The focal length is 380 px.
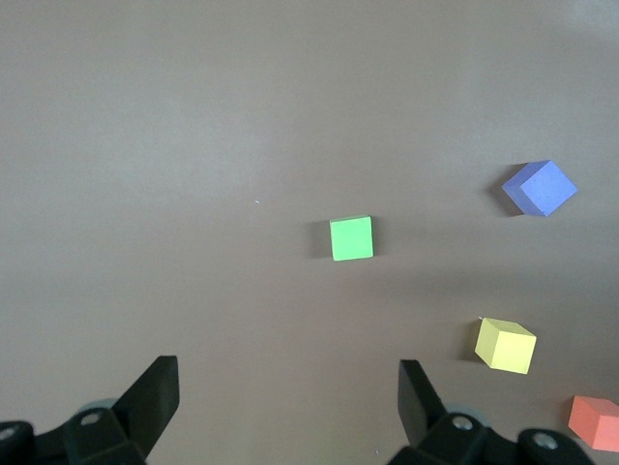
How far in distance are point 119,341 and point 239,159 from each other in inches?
14.94

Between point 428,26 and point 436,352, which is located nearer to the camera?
point 428,26

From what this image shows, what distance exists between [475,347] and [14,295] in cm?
79.9

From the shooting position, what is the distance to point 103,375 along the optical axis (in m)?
0.658

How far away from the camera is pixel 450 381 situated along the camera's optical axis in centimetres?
65.5

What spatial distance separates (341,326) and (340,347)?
37 mm

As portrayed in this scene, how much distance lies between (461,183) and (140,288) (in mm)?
564

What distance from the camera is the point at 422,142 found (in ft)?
1.970

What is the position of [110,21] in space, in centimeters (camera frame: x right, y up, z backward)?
(-31.5, 33.5, -58.1)

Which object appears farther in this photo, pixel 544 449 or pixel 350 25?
pixel 350 25

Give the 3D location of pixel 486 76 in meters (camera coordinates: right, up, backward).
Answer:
(0.273, 0.253, -0.586)

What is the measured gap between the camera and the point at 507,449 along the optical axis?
0.101m

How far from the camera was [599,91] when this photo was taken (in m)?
0.588

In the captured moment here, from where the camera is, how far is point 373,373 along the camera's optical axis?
2.143 ft

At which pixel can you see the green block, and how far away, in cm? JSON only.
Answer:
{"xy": [350, 239], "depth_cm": 56.1}

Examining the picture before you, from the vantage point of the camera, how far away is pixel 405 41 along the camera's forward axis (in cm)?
58.0

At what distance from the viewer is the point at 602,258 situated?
2.047ft

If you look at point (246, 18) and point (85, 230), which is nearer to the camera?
point (246, 18)
